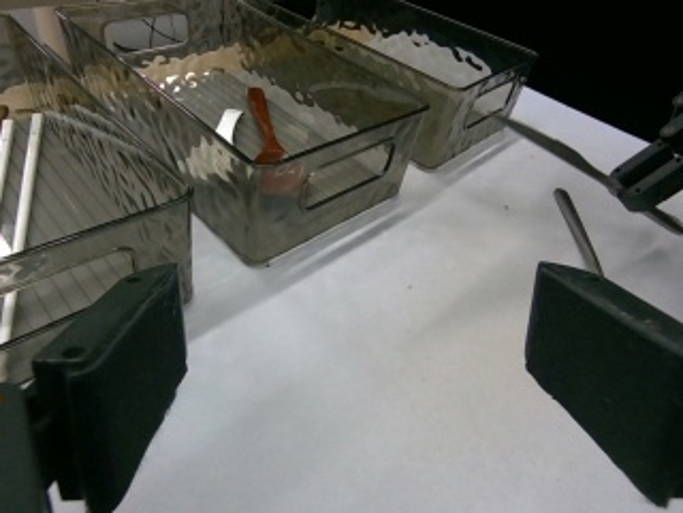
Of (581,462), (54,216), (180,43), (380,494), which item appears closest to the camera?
(380,494)

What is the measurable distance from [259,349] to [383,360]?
6.8 centimetres

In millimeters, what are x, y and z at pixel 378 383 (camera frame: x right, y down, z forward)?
(20, 68, 247)

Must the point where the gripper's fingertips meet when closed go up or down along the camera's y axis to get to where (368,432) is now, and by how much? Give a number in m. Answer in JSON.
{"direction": "down", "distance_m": 0.078}

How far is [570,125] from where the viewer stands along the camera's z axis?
20.71 inches

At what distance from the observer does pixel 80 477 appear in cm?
6.5

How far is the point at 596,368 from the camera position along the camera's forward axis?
3.20 inches

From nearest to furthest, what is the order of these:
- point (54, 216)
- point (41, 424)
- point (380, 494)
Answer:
point (41, 424), point (380, 494), point (54, 216)

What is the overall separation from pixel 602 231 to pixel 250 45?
13.94 inches

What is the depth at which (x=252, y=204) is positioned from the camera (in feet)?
0.834

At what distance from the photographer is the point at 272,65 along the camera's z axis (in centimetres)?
42.5

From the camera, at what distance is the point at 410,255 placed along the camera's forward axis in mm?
326

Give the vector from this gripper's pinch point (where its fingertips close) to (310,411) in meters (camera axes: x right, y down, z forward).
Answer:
(-0.020, 0.069, 0.115)

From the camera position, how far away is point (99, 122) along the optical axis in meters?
0.266

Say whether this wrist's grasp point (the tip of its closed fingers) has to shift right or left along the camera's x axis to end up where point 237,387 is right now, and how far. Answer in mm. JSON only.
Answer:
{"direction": "left", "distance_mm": 56}

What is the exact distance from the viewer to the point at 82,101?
0.273m

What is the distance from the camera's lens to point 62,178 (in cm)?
31.5

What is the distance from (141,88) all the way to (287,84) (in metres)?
0.157

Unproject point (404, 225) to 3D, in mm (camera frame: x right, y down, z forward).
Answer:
(46, -23, 348)

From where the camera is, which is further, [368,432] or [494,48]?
[494,48]

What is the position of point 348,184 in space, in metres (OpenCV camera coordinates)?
(0.006, -0.056, 0.365)

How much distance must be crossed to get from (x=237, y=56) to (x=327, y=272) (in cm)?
28.1

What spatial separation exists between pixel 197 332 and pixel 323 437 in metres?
0.087

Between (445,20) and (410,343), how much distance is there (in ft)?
1.232

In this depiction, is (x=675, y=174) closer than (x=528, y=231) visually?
Yes

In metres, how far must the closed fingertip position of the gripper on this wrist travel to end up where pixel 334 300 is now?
0.170
